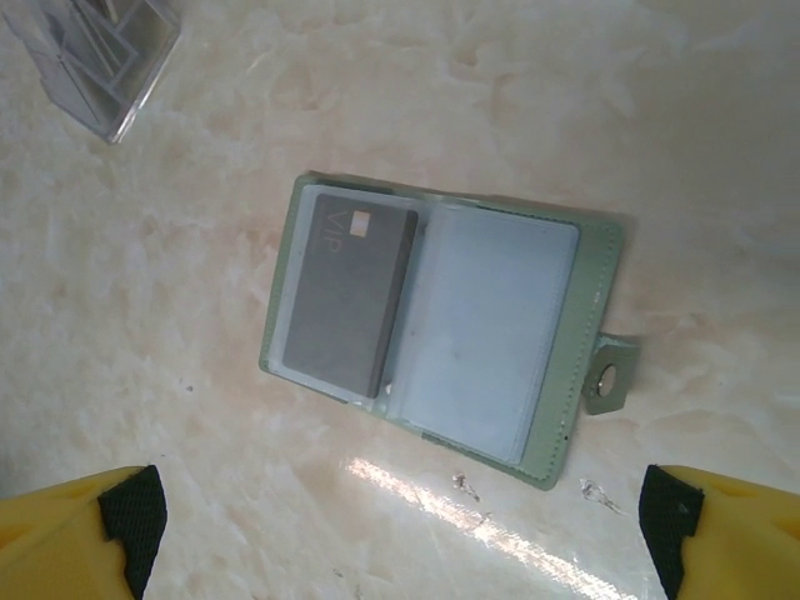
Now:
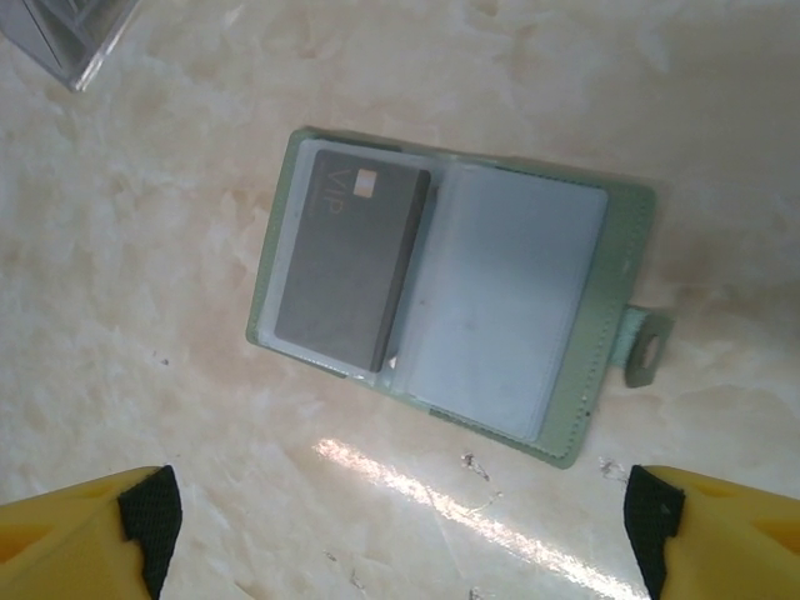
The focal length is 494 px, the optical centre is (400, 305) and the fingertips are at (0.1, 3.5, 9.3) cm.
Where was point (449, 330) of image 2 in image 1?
[438, 358]
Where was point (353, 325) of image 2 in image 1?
[351, 354]
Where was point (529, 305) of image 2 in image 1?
[509, 334]
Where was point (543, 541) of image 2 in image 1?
[530, 561]
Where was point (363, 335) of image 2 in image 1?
[360, 364]
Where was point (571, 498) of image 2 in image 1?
[556, 519]
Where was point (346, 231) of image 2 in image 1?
[344, 268]
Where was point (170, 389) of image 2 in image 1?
[194, 413]
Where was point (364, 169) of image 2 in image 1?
[359, 211]
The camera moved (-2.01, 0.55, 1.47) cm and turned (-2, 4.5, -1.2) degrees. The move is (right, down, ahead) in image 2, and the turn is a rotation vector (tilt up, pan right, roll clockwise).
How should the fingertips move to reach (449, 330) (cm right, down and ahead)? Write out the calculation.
Same point in image 1: (438, 358)
Lens distortion: small
With the camera's turn undone = (438, 358) rotated by (2, -4.5, 1.2) degrees = (398, 341)
Shift in x = 398 - 449 = -51 px
Pixels from centre = 398 - 400 = -2 px
Depth = (focal length * move right - pixels from centre * move ahead) / shift = (494 * (-2.01) - (-2) * 1.47) / (-51) = (-992.94 - (-2.94)) / (-51) = -990 / (-51) = 19.4 cm
Right of the camera = (x - centre x) * depth / focal length = (449 - 400) * 19.4 / 494 = 1.9 cm
Down from the camera = (y - centre y) * depth / focal length = (330 - 305) * 19.4 / 494 = 1.0 cm
From the fingertips = (right, down, depth) - fingertips = (1.9, 1.0, 19.4) - (0.1, 3.5, 9.3) = (1.8, -2.5, 10.1) cm
If I closed now, would that point be between the fingertips? no
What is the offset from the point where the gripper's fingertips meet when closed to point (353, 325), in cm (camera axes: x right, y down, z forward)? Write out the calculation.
Same point in image 1: (351, 354)
Lens distortion: small
With the camera's turn undone = (351, 354) rotated by (2, -4.5, 1.2) degrees = (311, 336)
Shift in x = 311 - 353 = -42 px
Pixels from centre = 311 - 400 = -89 px
Depth = (focal length * move right - pixels from centre * move ahead) / shift = (494 * (-2.01) - (-89) * 1.47) / (-42) = (-992.94 - (-130.83)) / (-42) = -862.11 / (-42) = 20.5 cm
Right of the camera = (x - centre x) * depth / focal length = (353 - 400) * 20.5 / 494 = -2.0 cm
Down from the camera = (y - centre y) * depth / focal length = (325 - 305) * 20.5 / 494 = 0.8 cm
From the fingertips = (right, down, depth) - fingertips = (-2.0, 0.8, 20.5) - (0.1, 3.5, 9.3) = (-2.1, -2.7, 11.2) cm
If I closed now, would that point be between the fingertips? no
